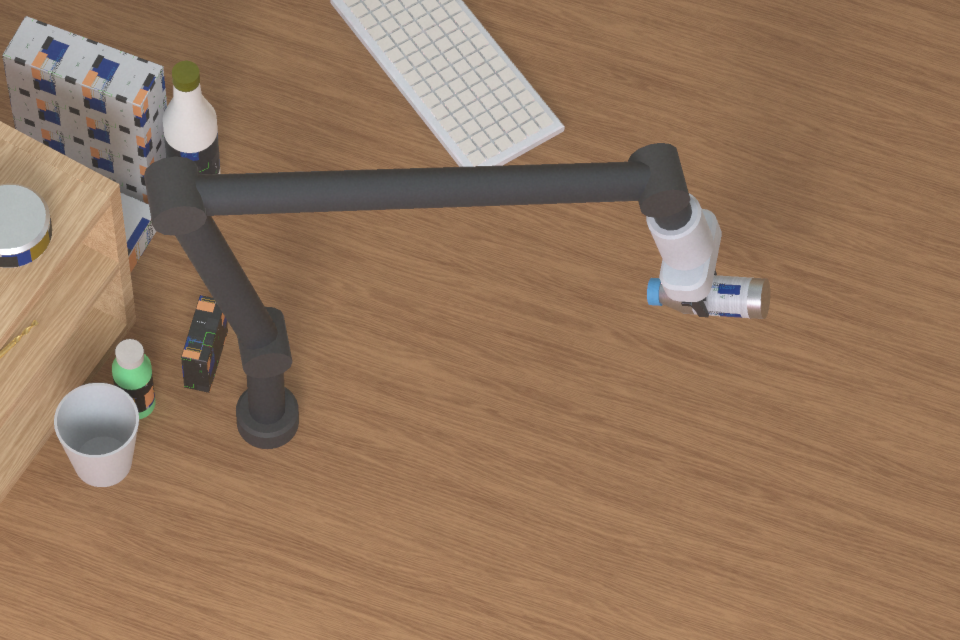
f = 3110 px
depth reading for the keyboard located at 453,77: 3.65 metres
range to pixel 204,19: 3.69 metres
measured depth of pixel 440,485: 3.40 metres
camera depth of the box located at 87,102: 3.42 metres
camera-to-pixel 223,204 distance: 2.99 metres
the bottle located at 134,375 depth value: 3.35 metres
pixel 102,437 z-depth: 3.41 metres
the keyboard located at 453,77 ↔ the box located at 87,102 distance: 0.46 metres
